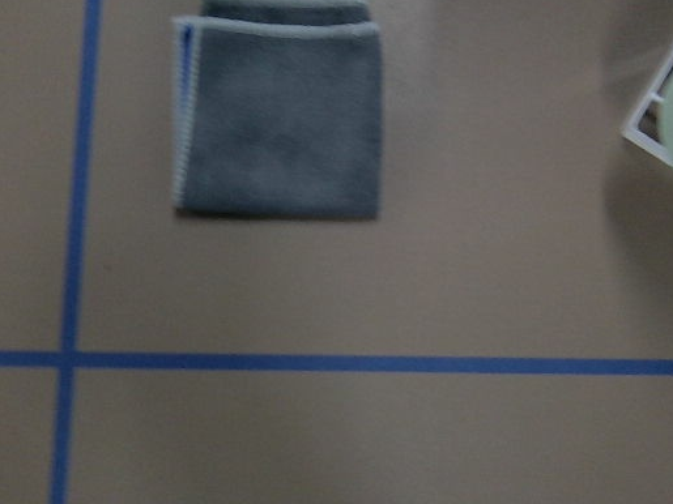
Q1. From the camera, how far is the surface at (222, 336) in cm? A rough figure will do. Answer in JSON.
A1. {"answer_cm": 37}

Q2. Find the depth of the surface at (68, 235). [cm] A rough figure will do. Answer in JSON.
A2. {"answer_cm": 37}

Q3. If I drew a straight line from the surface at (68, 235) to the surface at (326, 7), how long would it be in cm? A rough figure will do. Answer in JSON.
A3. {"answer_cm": 21}

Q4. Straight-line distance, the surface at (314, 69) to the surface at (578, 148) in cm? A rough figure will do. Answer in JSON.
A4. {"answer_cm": 17}

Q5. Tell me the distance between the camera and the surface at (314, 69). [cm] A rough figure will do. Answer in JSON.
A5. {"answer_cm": 37}

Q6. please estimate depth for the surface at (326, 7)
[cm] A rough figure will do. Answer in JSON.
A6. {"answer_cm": 38}

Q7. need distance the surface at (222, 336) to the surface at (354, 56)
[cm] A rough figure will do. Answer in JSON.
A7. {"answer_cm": 19}

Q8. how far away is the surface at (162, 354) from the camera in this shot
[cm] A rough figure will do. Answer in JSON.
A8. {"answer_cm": 37}

